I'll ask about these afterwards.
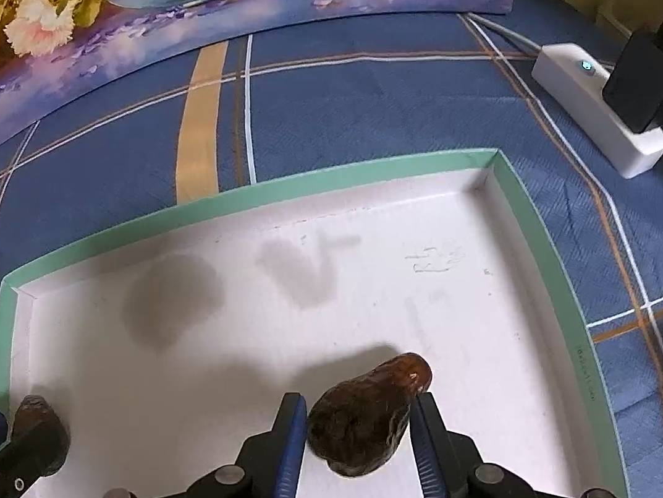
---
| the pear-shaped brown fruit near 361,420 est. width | 3 cm. |
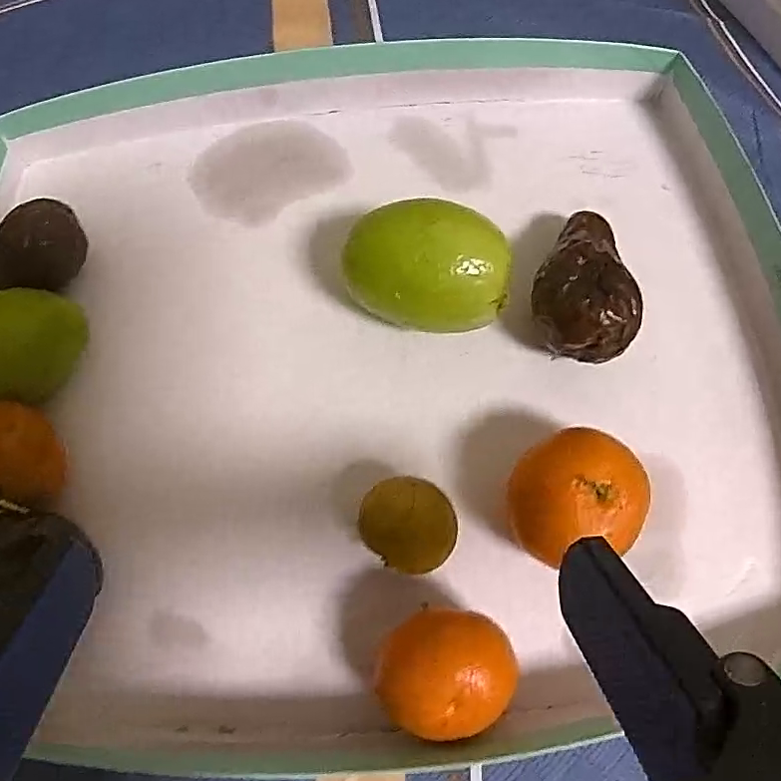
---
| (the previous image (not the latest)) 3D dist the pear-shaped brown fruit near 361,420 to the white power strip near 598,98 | 25 cm. |
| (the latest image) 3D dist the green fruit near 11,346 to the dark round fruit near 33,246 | 4 cm. |
